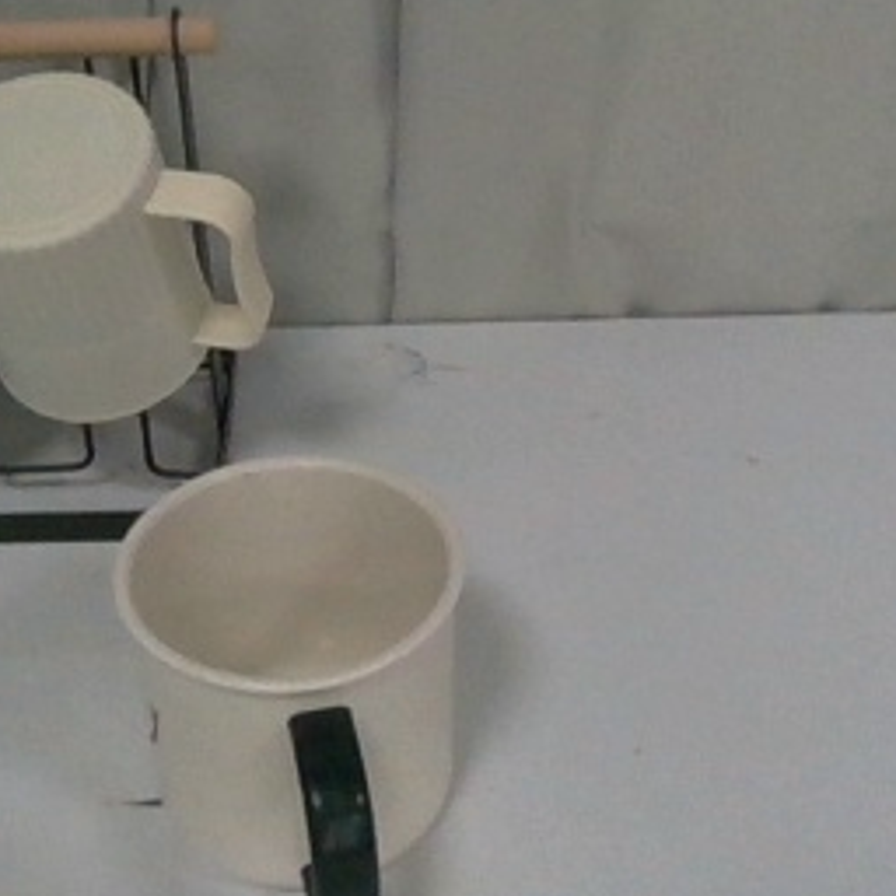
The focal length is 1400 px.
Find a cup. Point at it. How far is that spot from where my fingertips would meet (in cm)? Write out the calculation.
Where the fingertips would meet: pixel (464, 634), depth ≈ 10.0 cm
Cup: pixel (288, 586), depth ≈ 43.3 cm
Ahead = object depth - fingertip depth = 43.3 - 10.0 = 33.3 cm
Right of the fingertips ≈ -2.8 cm
Down from the fingertips ≈ 6.0 cm
Total distance = sqrt(ahead^2 + right^2 + down^2) = sqrt(33.3^2 + (-2.8)^2 + 6.0^2) = 34.0 cm
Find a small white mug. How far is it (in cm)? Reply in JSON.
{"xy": [54, 201], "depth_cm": 42.4}
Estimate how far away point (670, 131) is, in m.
0.585
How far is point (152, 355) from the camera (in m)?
0.473
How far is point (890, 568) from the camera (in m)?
0.503
